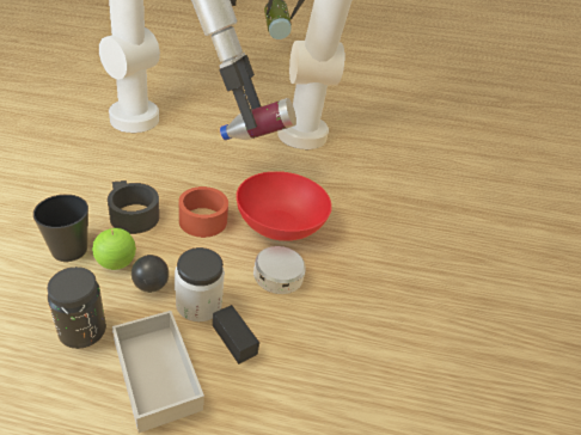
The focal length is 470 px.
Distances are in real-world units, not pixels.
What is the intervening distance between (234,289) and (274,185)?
263 mm

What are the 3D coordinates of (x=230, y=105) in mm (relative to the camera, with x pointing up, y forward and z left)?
(302, 1256, 169)

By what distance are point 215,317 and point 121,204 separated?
13.17 inches

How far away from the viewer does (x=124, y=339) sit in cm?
65.7

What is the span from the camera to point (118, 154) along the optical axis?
101.0 centimetres

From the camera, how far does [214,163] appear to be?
1039mm

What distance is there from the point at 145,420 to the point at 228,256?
332 millimetres

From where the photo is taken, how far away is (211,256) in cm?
68.3

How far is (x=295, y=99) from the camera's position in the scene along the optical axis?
3.596ft

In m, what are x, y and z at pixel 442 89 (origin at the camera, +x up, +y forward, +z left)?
(0.393, 1.516, -0.456)

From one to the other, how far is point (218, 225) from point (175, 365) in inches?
11.18

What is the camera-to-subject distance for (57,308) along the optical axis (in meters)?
0.578

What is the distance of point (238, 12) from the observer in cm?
186.6

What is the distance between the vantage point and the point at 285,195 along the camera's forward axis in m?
0.951

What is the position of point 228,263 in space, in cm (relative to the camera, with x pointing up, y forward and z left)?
(-8.2, 81.2, 11.1)

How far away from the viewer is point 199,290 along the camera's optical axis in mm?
655
